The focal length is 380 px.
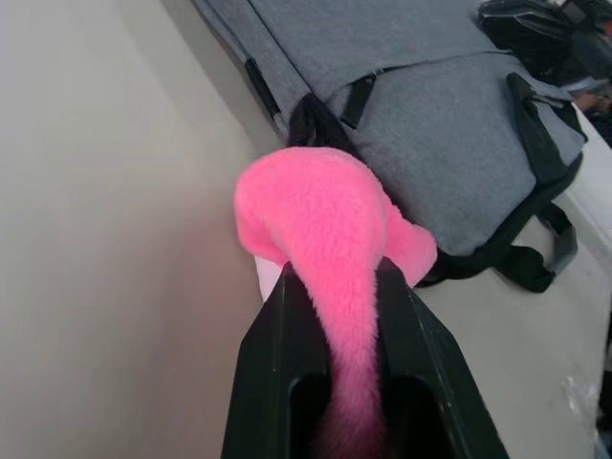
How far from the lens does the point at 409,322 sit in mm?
62

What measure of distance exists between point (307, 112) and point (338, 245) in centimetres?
9.5

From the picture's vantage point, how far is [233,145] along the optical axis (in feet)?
0.545

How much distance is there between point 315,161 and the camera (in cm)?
9.2

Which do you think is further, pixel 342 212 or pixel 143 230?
pixel 143 230

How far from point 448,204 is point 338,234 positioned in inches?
3.74

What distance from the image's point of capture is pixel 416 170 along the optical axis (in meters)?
0.148

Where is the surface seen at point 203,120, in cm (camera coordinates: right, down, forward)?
(-4.4, -4.7, 16.5)

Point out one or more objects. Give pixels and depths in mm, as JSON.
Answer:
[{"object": "fluffy pink plush toy", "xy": [316, 205], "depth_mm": 79}]

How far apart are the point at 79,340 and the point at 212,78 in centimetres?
13.0

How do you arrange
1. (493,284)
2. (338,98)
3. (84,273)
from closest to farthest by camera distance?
(84,273) < (338,98) < (493,284)

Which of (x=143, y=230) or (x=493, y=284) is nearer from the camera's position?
(x=143, y=230)

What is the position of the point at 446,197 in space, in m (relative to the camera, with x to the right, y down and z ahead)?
(0.058, -0.012, 0.152)

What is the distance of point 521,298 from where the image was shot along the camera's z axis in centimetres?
22.6

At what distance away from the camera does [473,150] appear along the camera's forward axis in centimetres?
16.9

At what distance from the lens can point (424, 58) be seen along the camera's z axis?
0.589 ft

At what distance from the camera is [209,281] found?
0.124 metres

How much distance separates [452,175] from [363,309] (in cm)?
11.2
